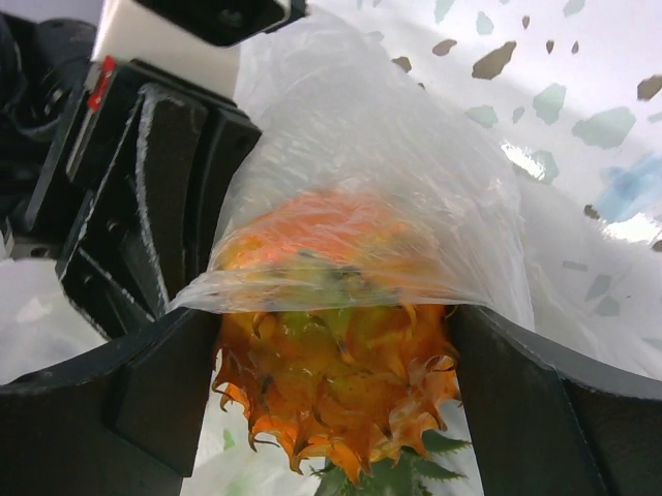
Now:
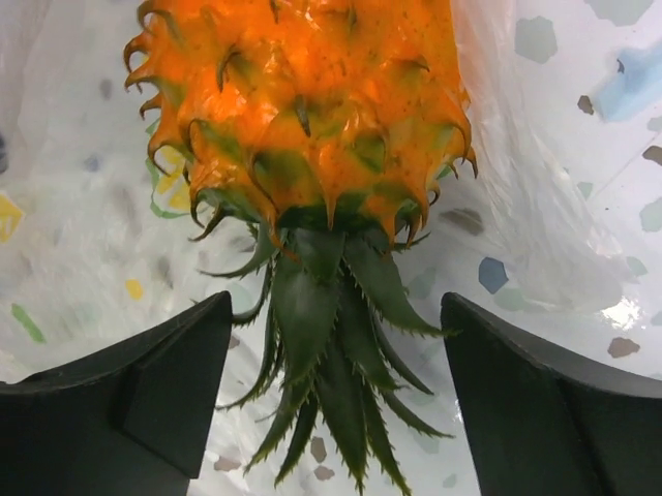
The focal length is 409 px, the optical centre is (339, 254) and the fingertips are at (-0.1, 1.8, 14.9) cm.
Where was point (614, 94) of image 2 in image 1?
[614, 201]
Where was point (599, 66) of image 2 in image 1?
[596, 181]
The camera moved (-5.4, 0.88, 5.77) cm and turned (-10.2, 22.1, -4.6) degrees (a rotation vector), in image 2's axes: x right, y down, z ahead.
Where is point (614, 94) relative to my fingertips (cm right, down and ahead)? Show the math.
Match in image 1: (614, 201)
Lens distortion: small
Without the rotation = (614, 201) rotated by (10.2, -22.1, 4.6) degrees = (435, 152)
Shift in x = 435 − 614 = -179 px
Pixels from centre = 435 − 339 = 96 px
Depth = (focal length × move right − pixels from centre × move ahead) ÷ shift = (409 × (-5.4) − 96 × 5.77) ÷ (-179) = (-2208.6 − 553.92) ÷ (-179) = -2762.52 ÷ (-179) = 15.4 cm
Right of the camera ≈ 10.6 cm
Down from the camera ≈ -6.1 cm
Offset = (right, down, depth) − fingertips = (10.6, -6.1, 15.4) − (-0.1, 1.8, 14.9) = (10.7, -7.9, 0.5) cm
Between the fingers? no
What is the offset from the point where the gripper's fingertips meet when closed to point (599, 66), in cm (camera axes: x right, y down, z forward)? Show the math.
Match in image 1: (596, 181)
Lens distortion: small
Without the rotation = (596, 181) rotated by (10.2, -22.1, 4.6) degrees = (424, 132)
Shift in x = 424 − 599 = -175 px
Pixels from centre = 424 − 339 = 85 px
Depth = (focal length × move right − pixels from centre × move ahead) ÷ shift = (409 × (-5.4) − 85 × 5.77) ÷ (-175) = (-2208.6 − 490.45) ÷ (-175) = -2699.05 ÷ (-175) = 15.4 cm
Right of the camera ≈ 10.0 cm
Down from the camera ≈ -7.2 cm
Offset = (right, down, depth) − fingertips = (10.0, -7.2, 15.4) − (-0.1, 1.8, 14.9) = (10.1, -9.0, 0.5) cm
Between the fingers? no
